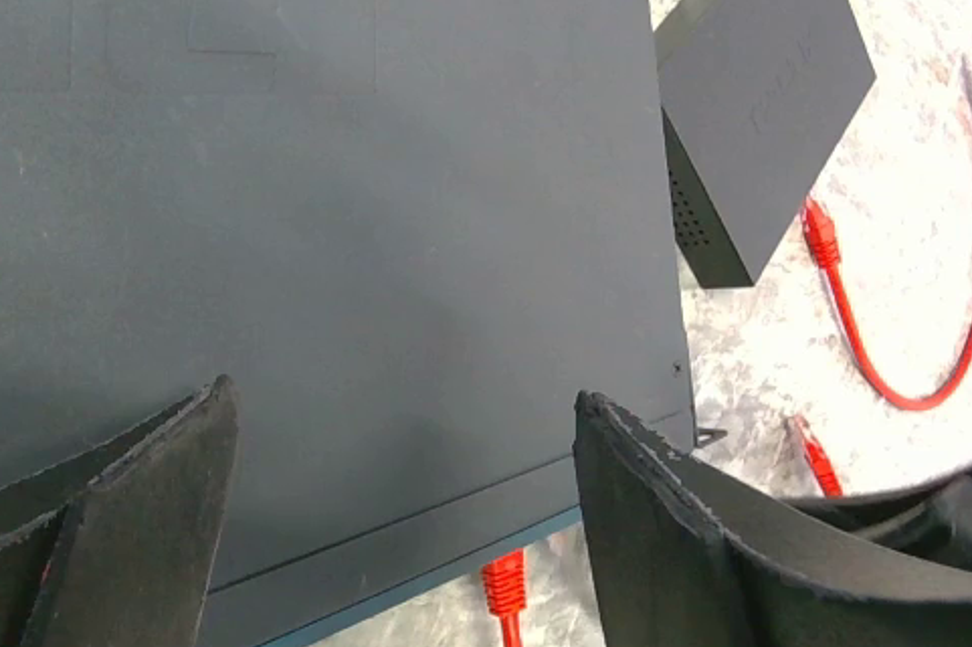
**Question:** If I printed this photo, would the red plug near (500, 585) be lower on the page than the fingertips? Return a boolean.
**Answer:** True.

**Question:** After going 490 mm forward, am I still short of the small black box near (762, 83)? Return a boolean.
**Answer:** false

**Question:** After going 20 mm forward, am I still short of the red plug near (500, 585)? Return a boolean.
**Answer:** false

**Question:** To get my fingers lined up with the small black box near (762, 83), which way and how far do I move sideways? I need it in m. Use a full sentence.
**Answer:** Compared with the fingertips, the small black box near (762, 83) sits off to the side by 0.140 m to the right.

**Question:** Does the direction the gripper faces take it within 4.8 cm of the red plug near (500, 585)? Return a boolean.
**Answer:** false

